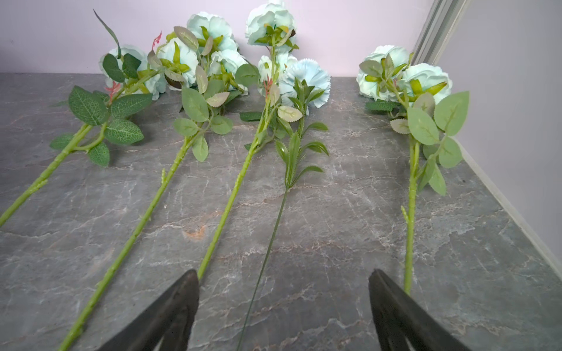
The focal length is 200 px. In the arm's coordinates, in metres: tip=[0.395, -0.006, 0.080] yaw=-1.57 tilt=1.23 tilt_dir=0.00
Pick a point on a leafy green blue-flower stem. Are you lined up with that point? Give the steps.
Leafy green blue-flower stem: pixel (75, 332)
Going straight down, the gripper lands at: (283, 314)
Error right in the picture: about -0.144 m
Error up in the picture: about -0.011 m
Picture right, in the arm's axes = (cos(yaw), sin(yaw)) = (cos(-1.57), sin(-1.57)) = (0.001, -1.000)
Picture up, in the arm's axes = (-sin(yaw), cos(yaw)) = (1.000, 0.001)
Move = error right * picture right + error up * picture up = -0.144 * (0.001, -1.000) + (-0.011) * (1.000, 0.001) = (-0.011, 0.144) m
Target = tip + move = (0.395, -0.006) + (-0.011, 0.144) = (0.384, 0.138) m
Length of the move = sqrt((-0.011)^2 + 0.144^2) = 0.144 m
Lined up (within 0.02 m)? 0.144 >= 0.02, so no
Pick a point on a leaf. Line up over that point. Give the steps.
Leaf: pixel (123, 133)
Going straight down, the gripper lands at: (283, 314)
Error right in the picture: about -0.197 m
Error up in the picture: about 0.169 m
Picture right, in the arm's axes = (cos(yaw), sin(yaw)) = (cos(-1.57), sin(-1.57)) = (0.001, -1.000)
Picture up, in the arm's axes = (-sin(yaw), cos(yaw)) = (1.000, 0.001)
Move = error right * picture right + error up * picture up = -0.197 * (0.001, -1.000) + 0.169 * (1.000, 0.001) = (0.169, 0.197) m
Target = tip + move = (0.395, -0.006) + (0.169, 0.197) = (0.564, 0.191) m
Length of the move = sqrt(0.169^2 + 0.197^2) = 0.260 m
Already lined up (within 0.02 m)? 0.260 >= 0.02, so no
